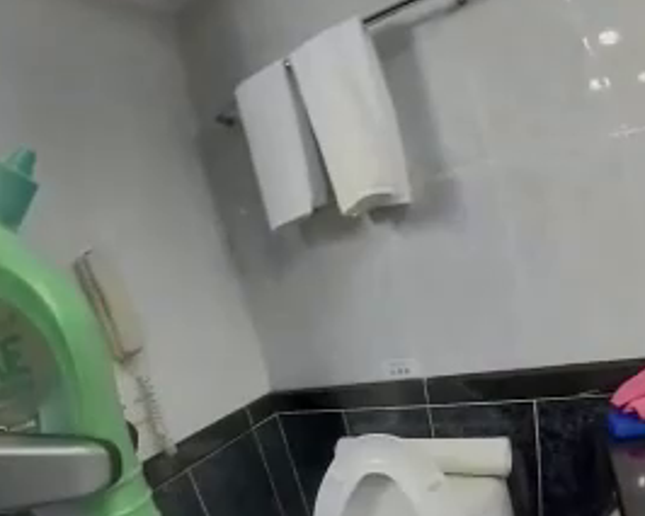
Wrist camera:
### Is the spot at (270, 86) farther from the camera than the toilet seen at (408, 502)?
yep

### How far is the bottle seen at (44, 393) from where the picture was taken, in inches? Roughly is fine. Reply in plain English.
In this image, the depth of the bottle seen at (44, 393) is roughly 6in.

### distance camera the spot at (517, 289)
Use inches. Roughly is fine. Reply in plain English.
The spot at (517, 289) lies at roughly 26in from the camera.

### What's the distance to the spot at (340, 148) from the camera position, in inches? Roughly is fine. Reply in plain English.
From the viewpoint of this photo, the spot at (340, 148) is 29in away.

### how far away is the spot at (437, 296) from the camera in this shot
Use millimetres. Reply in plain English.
The range from the camera to the spot at (437, 296) is 742mm.

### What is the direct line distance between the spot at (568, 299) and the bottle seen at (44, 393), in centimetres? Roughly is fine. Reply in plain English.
The distance of the spot at (568, 299) from the bottle seen at (44, 393) is about 75cm.

